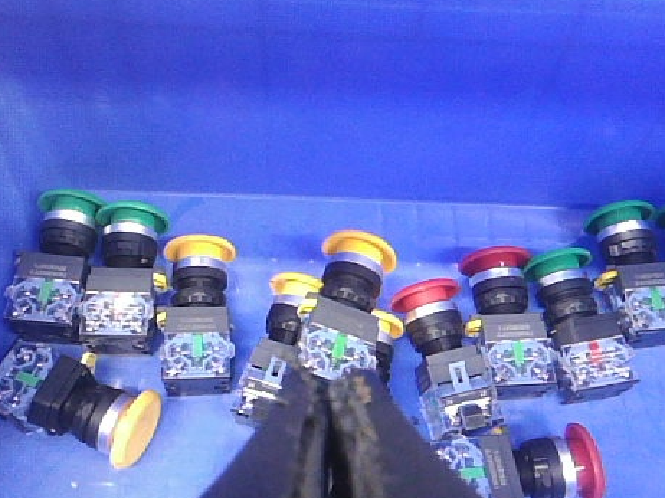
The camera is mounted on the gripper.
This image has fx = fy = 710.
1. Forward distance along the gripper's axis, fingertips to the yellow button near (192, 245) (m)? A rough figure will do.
I'd say 0.25 m.
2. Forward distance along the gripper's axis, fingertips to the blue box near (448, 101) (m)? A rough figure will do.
I'd say 0.26 m.
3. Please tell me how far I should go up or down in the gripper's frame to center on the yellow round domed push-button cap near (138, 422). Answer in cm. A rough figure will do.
Move the gripper 11 cm down.
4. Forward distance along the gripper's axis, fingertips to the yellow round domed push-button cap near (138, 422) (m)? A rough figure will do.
I'd say 0.19 m.
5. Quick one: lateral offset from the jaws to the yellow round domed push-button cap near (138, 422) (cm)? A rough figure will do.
8 cm left or so.
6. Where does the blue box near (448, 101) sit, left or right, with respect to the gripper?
Right!
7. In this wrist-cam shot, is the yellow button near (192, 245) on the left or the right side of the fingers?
I'm going with left.
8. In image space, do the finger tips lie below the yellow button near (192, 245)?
Yes.
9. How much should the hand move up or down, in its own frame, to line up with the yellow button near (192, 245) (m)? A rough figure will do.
Shift 0.05 m down.
